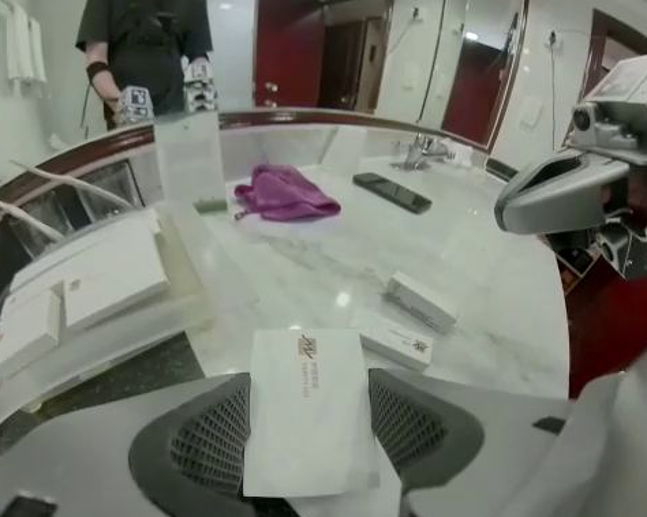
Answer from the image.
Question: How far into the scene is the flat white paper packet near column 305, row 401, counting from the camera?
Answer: 10 centimetres

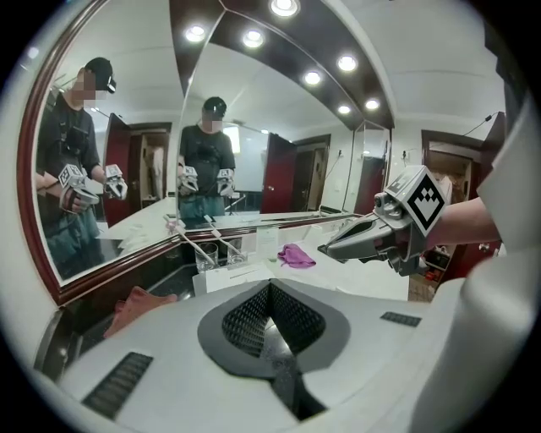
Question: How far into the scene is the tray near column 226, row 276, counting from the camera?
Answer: 33 centimetres

